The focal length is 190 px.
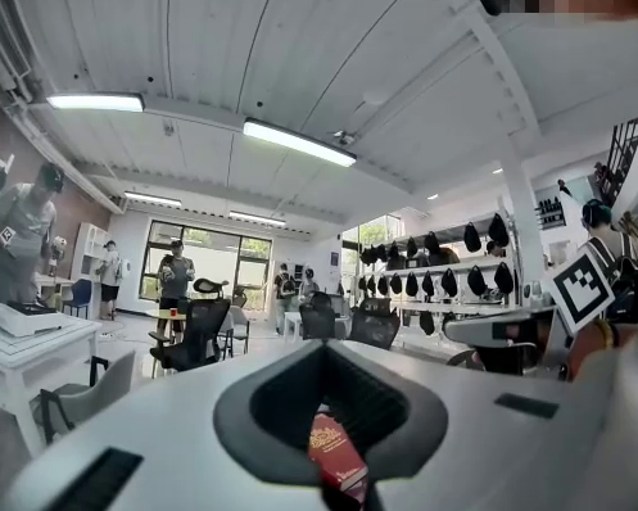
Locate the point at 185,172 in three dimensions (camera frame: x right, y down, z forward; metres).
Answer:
(-2.291, -1.398, 2.757)

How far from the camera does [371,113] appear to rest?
1.64m

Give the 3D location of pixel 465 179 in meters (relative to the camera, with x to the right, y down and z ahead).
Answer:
(1.943, -0.997, 2.085)

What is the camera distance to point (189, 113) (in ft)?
4.64

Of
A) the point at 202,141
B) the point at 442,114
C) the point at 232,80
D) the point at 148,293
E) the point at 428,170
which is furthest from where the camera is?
the point at 148,293

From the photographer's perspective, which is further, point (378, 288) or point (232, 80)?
point (378, 288)

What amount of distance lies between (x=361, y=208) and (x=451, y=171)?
1.98 m

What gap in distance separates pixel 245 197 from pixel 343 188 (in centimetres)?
185.8

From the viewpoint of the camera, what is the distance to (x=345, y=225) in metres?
4.43

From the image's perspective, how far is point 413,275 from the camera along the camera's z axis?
2059 millimetres

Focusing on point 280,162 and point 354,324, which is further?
point 280,162

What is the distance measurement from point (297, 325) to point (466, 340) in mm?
2559

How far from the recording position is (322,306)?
1.75m

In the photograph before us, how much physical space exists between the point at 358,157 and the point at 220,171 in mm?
2174

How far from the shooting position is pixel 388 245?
2.51m

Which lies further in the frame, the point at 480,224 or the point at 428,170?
the point at 428,170

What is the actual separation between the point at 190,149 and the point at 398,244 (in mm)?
3137

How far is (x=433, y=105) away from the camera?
4.589 feet

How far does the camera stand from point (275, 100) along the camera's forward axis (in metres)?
1.54

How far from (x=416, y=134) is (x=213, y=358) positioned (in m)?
3.08

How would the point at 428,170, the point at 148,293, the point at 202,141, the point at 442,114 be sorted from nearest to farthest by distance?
the point at 442,114 < the point at 202,141 < the point at 428,170 < the point at 148,293

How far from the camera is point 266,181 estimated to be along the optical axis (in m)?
3.09

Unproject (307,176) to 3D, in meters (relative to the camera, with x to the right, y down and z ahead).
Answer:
(-0.183, -1.247, 2.897)
